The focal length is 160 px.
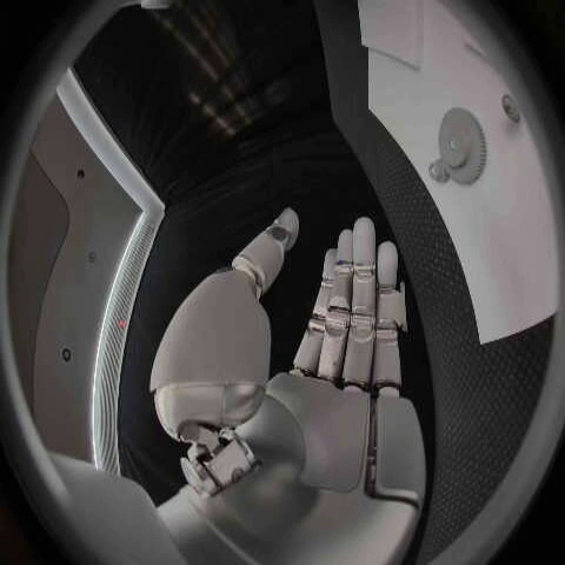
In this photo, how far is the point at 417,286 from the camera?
0.224 metres

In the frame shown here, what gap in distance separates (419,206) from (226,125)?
1.378 meters

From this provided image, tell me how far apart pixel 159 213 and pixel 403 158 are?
242.2 centimetres

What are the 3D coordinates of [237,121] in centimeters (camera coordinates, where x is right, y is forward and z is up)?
(-36.3, 96.4, 98.9)

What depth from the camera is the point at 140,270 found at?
4.599ft

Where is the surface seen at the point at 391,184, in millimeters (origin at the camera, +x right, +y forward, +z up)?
(208, 249, 154)

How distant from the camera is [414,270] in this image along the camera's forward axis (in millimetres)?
226

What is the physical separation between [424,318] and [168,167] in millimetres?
2110

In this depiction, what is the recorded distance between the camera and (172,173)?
135.6cm

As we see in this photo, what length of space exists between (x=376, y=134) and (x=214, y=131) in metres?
1.323

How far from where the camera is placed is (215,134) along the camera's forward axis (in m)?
1.046

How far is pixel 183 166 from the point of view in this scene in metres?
1.288

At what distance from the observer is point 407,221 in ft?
0.732

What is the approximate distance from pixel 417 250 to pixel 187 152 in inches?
69.34

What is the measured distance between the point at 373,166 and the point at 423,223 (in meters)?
0.191

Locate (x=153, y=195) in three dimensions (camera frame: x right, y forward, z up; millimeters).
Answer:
(-1739, 1590, 923)

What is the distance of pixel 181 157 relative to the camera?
1.202 m

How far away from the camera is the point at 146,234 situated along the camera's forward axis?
1.495 metres
